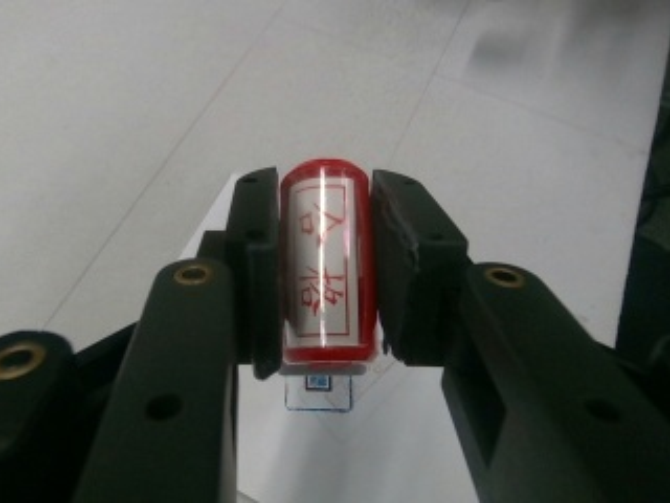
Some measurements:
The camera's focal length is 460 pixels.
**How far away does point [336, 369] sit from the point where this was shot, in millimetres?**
About 105 mm.

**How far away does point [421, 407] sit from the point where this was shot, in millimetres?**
About 166 mm.

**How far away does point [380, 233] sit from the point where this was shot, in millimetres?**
About 105 mm.

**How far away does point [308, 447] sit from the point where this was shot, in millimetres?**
About 156 mm.

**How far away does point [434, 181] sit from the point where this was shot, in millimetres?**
About 210 mm.

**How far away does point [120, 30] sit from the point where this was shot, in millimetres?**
About 231 mm.

